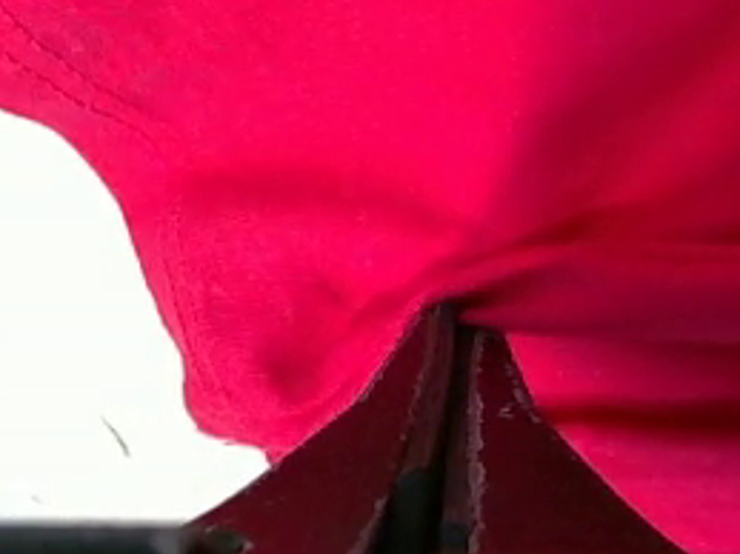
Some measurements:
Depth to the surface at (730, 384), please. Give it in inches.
5.4 inches.
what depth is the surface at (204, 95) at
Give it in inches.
6.7 inches.
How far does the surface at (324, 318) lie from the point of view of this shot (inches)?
7.2 inches.
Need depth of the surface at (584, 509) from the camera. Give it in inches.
3.3 inches.
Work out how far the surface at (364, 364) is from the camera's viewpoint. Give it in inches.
7.1 inches.
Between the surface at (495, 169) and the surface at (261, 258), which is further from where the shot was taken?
The surface at (261, 258).
